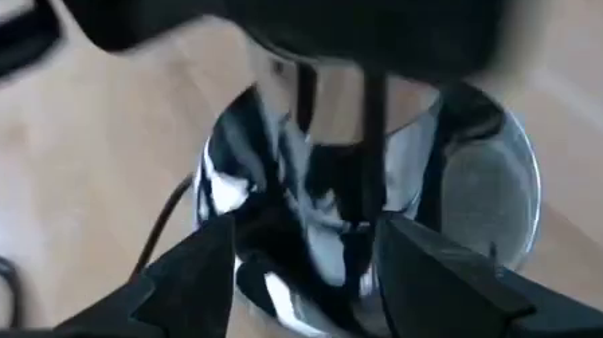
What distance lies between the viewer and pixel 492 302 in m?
0.065

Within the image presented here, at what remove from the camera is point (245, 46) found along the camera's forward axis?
0.273 m

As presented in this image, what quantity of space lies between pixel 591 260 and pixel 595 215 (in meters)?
0.019

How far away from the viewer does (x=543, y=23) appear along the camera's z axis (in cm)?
22.8

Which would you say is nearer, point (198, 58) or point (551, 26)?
point (551, 26)

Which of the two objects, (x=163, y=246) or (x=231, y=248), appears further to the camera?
(x=163, y=246)

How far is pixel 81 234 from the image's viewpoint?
0.790 feet

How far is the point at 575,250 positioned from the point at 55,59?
34.7 cm

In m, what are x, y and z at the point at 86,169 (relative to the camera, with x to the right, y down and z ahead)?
(-0.133, 0.000, 0.262)

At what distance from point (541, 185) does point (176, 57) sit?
0.221 metres

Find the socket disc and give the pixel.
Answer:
[469,189]

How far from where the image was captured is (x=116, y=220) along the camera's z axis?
0.784ft

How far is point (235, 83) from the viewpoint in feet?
0.853

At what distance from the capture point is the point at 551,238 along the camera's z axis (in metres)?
0.182

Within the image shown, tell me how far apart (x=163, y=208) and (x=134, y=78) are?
10.4 centimetres

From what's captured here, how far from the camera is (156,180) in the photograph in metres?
0.244

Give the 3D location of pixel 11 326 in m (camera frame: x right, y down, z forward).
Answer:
(-0.156, 0.085, 0.225)

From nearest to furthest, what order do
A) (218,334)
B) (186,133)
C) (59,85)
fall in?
(218,334)
(186,133)
(59,85)
